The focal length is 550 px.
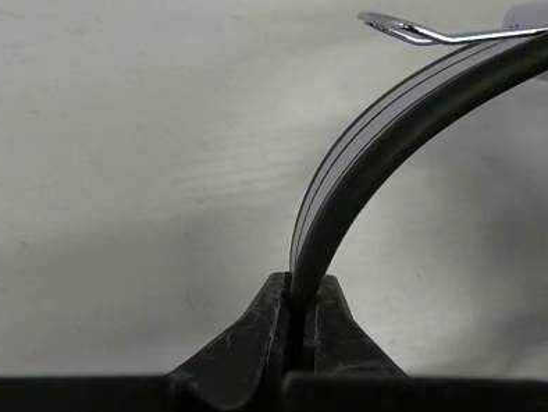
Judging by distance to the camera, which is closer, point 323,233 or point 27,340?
point 323,233

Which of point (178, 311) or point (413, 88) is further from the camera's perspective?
point (178, 311)

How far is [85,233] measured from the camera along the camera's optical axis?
224 millimetres

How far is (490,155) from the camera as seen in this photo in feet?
0.76

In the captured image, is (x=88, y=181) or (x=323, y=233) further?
(x=88, y=181)

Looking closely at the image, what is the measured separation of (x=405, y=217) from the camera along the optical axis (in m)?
0.23

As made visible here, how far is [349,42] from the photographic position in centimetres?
23.0

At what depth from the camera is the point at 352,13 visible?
231 mm

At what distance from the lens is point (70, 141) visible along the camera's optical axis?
22.5 cm

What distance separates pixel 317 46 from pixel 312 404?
213 mm

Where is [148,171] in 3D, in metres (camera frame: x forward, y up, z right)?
(0.226, 0.013, -0.050)

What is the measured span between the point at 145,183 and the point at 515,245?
0.16 metres

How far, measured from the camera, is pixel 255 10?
229mm

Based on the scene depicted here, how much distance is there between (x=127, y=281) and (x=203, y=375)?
0.15 metres

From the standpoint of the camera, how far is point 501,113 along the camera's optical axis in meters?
0.23

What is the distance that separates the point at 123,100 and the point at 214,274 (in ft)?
0.26

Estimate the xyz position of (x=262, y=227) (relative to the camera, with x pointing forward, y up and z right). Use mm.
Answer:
(227, -9, -4)

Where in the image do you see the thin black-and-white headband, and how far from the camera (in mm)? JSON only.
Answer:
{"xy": [358, 159], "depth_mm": 115}
